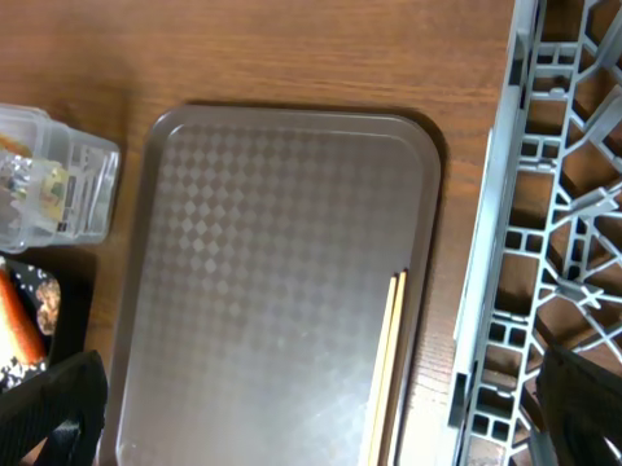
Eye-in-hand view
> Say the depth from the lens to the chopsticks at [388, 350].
Approximately 33.5 centimetres
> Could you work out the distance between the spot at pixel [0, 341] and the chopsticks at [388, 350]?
Approximately 47.9 centimetres
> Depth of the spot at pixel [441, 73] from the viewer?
Approximately 33.5 centimetres
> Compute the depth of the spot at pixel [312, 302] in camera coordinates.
Approximately 36.6 centimetres
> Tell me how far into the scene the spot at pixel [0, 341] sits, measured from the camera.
Approximately 52.1 centimetres
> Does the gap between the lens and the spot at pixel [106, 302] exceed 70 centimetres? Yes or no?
No
